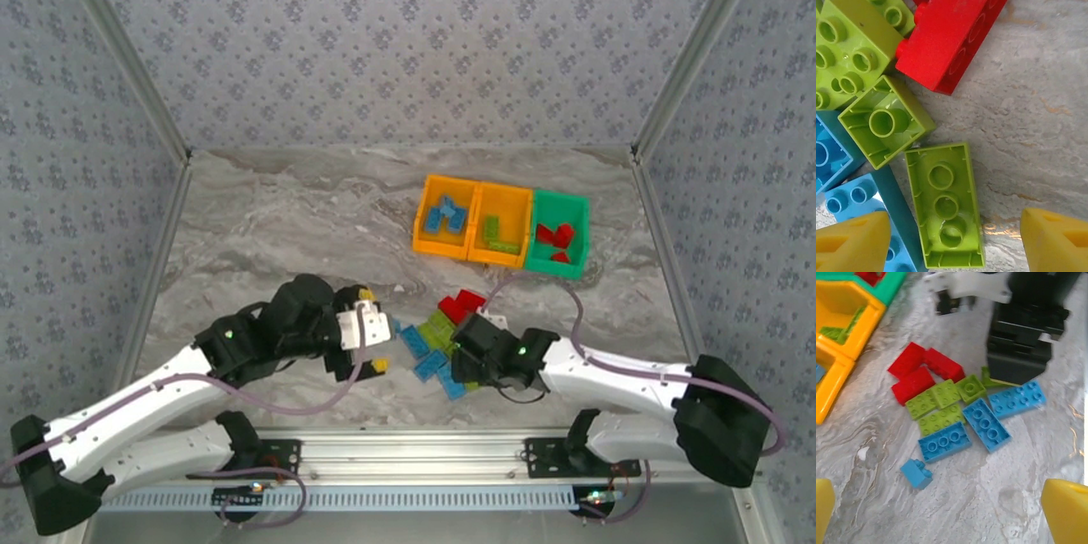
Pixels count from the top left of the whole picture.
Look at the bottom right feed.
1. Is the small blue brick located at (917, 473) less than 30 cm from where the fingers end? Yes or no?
yes
